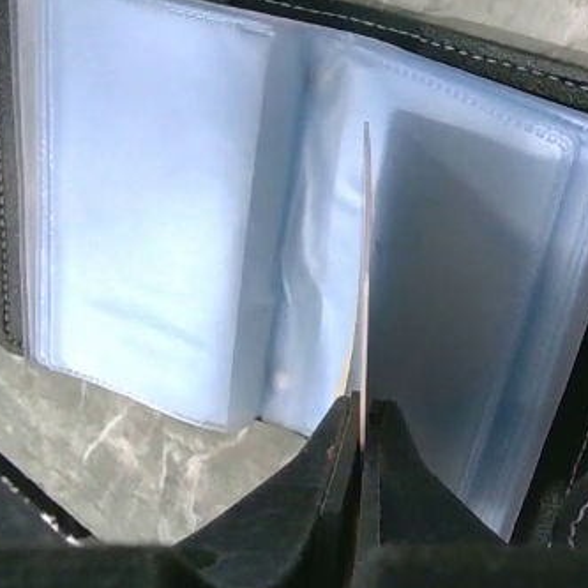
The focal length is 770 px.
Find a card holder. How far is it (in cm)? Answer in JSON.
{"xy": [188, 87], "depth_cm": 15.3}
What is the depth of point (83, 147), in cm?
16.7
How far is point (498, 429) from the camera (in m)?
0.14
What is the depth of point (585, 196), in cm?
12.3
